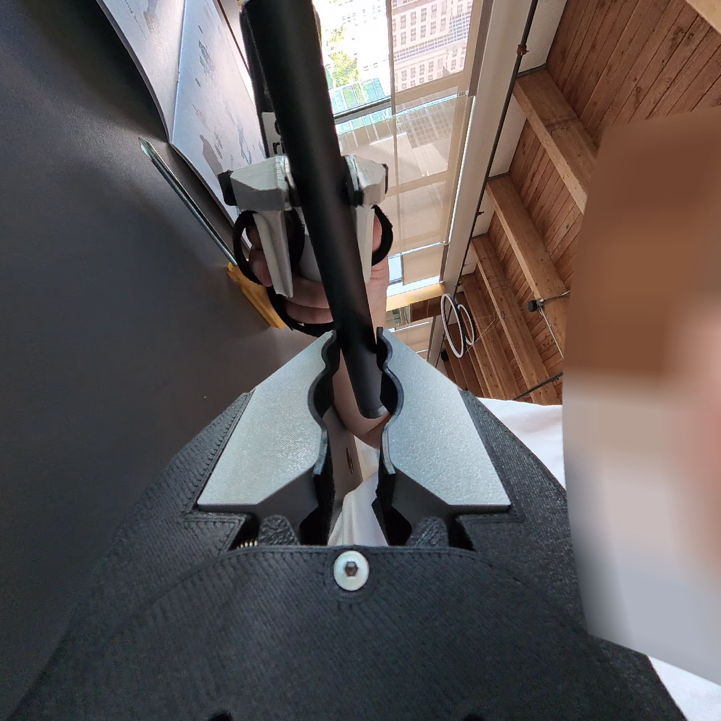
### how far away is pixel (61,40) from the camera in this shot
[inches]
Approximately 4 in.

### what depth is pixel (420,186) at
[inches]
Approximately 168 in.

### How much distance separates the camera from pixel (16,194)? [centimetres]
Approximately 8 cm.

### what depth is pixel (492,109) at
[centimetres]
Approximately 335 cm.

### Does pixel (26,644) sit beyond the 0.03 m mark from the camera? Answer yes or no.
Yes.

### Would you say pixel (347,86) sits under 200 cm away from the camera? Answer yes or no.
No.

